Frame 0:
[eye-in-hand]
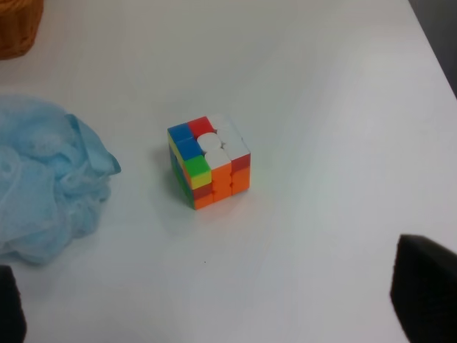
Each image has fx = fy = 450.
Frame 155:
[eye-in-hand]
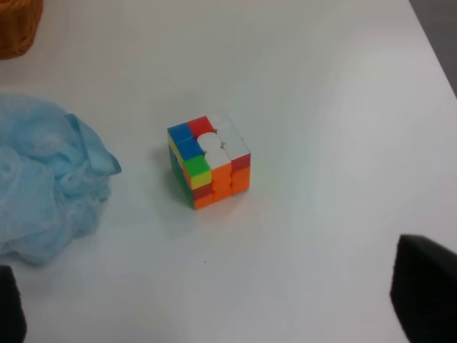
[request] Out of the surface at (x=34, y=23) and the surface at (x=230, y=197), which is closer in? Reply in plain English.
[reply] For the surface at (x=34, y=23) versus the surface at (x=230, y=197), closer to the camera is the surface at (x=230, y=197).
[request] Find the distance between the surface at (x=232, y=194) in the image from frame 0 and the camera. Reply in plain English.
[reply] The surface at (x=232, y=194) in the image from frame 0 has a depth from the camera of 35.8cm.
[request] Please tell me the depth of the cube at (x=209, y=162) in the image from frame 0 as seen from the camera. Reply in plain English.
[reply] The camera sees the cube at (x=209, y=162) in the image from frame 0 at a depth of 31.8cm.
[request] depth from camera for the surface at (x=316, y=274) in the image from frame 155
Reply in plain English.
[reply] The distance from the camera to the surface at (x=316, y=274) in the image from frame 155 is 30.1cm.
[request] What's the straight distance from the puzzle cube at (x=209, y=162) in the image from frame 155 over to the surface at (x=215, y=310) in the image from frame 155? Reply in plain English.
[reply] The vector from the puzzle cube at (x=209, y=162) in the image from frame 155 to the surface at (x=215, y=310) in the image from frame 155 has a length of 9.5cm.
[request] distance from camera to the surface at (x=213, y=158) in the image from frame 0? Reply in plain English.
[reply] The surface at (x=213, y=158) in the image from frame 0 sits 32.0cm from the camera.
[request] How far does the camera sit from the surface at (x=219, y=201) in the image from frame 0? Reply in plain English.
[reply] The distance from the camera to the surface at (x=219, y=201) in the image from frame 0 is 35.5cm.
